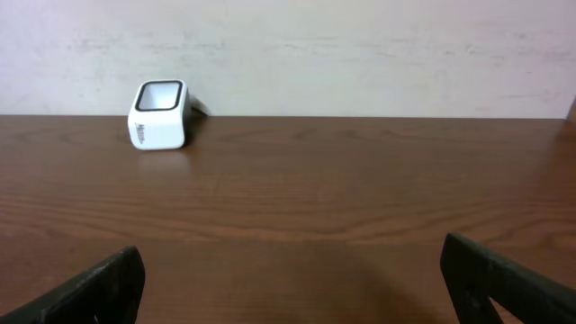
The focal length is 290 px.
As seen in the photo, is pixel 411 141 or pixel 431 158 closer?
pixel 431 158

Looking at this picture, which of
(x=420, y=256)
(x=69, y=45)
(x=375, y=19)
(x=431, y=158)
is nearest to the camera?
(x=420, y=256)

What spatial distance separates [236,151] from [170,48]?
0.245 m

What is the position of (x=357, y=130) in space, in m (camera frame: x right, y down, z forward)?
(0.138, -0.059, 0.559)

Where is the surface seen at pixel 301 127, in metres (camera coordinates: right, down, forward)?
(0.032, -0.065, 0.568)

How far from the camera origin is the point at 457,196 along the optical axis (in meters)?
0.387

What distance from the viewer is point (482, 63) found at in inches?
21.26

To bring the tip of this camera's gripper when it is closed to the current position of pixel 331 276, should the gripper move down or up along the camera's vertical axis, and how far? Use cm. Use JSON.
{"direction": "down", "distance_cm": 7.8}

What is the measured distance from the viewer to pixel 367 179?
422mm

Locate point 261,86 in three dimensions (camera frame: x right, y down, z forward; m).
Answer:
(-0.048, -0.147, 0.580)

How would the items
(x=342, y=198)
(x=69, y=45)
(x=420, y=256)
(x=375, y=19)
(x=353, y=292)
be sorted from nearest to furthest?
(x=353, y=292)
(x=420, y=256)
(x=342, y=198)
(x=375, y=19)
(x=69, y=45)

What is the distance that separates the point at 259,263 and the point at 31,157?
447 mm

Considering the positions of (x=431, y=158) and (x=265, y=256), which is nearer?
(x=265, y=256)

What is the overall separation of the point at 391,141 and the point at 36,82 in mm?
713

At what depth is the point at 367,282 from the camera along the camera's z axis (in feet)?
0.913

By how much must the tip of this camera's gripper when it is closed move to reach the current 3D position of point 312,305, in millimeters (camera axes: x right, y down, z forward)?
(24, 94, 163)

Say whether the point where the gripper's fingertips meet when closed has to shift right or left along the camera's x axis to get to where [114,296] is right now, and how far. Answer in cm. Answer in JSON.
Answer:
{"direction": "left", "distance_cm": 4.7}

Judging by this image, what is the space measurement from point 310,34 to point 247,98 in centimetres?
17.2

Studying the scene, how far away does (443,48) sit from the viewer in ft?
1.737

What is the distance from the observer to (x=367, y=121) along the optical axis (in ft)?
1.940

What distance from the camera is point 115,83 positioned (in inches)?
23.11

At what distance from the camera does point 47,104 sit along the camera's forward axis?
0.616 m

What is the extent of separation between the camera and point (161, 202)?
1.248 feet

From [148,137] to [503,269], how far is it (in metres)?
0.499

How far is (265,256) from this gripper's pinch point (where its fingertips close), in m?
0.221

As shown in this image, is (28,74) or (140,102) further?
(28,74)

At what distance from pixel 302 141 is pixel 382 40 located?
0.234m
